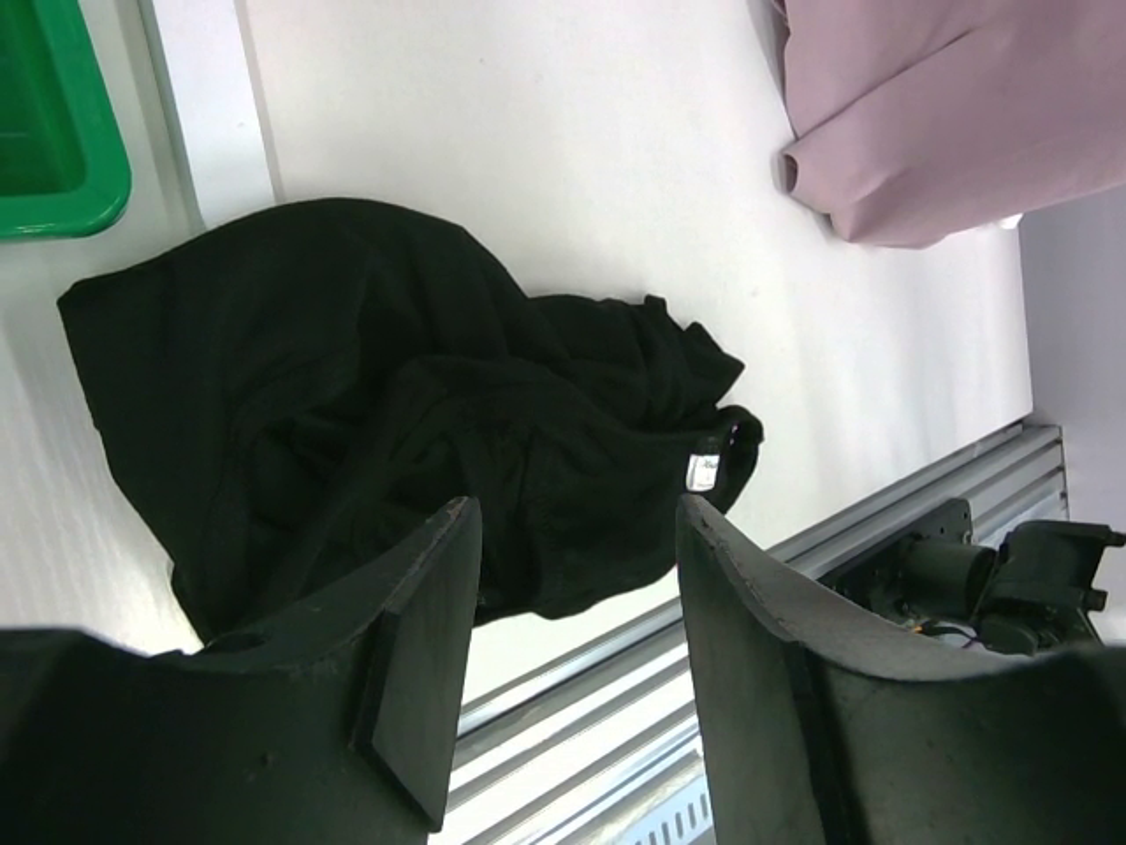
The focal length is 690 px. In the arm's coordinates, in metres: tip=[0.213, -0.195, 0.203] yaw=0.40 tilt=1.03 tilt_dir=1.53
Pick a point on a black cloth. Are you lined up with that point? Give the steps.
Black cloth: at (329, 368)
Going straight down, the gripper lands at: (378, 479)
Error right in the picture ≈ -0.018 m
Error up in the picture ≈ 0.040 m
Picture right, in the arm's axes = (cos(yaw), sin(yaw)) = (cos(0.40), sin(0.40)) = (0.921, 0.389)
Picture up, in the arm's axes = (-sin(yaw), cos(yaw)) = (-0.389, 0.921)
Move = error right · picture right + error up · picture up = -0.018 · (0.921, 0.389) + 0.040 · (-0.389, 0.921) = (-0.032, 0.030) m
Goal = tip + move = (0.213, -0.195) + (-0.032, 0.030) = (0.181, -0.165) m
Length of the move = √((-0.032)² + 0.030²) = 0.044 m
Lined up (within 0.02 m)? 0.044 ≥ 0.02, so no
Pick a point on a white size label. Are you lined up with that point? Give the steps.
White size label: at (701, 465)
Going straight down, the gripper lands at: (378, 479)
Error right in the picture ≈ 0.159 m
Error up in the picture ≈ 0.001 m
Picture right, in the arm's axes = (cos(yaw), sin(yaw)) = (cos(0.40), sin(0.40)) = (0.921, 0.389)
Picture up, in the arm's axes = (-sin(yaw), cos(yaw)) = (-0.389, 0.921)
Move = error right · picture right + error up · picture up = 0.159 · (0.921, 0.389) + 0.001 · (-0.389, 0.921) = (0.146, 0.063) m
Goal = tip + move = (0.213, -0.195) + (0.146, 0.063) = (0.359, -0.132) m
Length of the move = √(0.146² + 0.063²) = 0.159 m
Lined up (within 0.02 m)? 0.159 ≥ 0.02, so no
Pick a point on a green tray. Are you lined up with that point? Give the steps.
Green tray: at (73, 201)
Going straight down, the gripper lands at: (378, 479)
Error right in the picture ≈ -0.095 m
Error up in the picture ≈ 0.086 m
Picture right, in the arm's axes = (cos(yaw), sin(yaw)) = (cos(0.40), sin(0.40)) = (0.921, 0.389)
Picture up, in the arm's axes = (-sin(yaw), cos(yaw)) = (-0.389, 0.921)
Move = error right · picture right + error up · picture up = -0.095 · (0.921, 0.389) + 0.086 · (-0.389, 0.921) = (-0.121, 0.042) m
Goal = tip + move = (0.213, -0.195) + (-0.121, 0.042) = (0.092, -0.153) m
Length of the move = √((-0.121)² + 0.042²) = 0.128 m
Lined up (within 0.02 m)? 0.128 ≥ 0.02, so no
